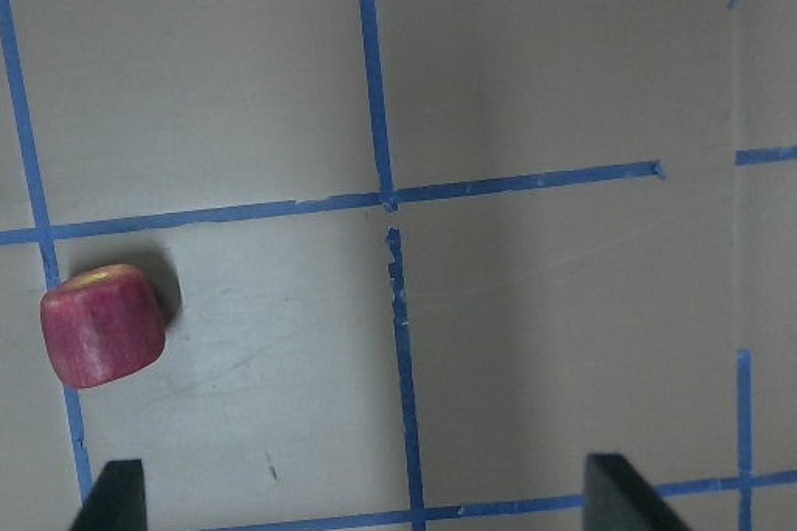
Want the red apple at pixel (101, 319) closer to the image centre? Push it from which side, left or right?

left

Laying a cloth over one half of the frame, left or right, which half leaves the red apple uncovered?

right

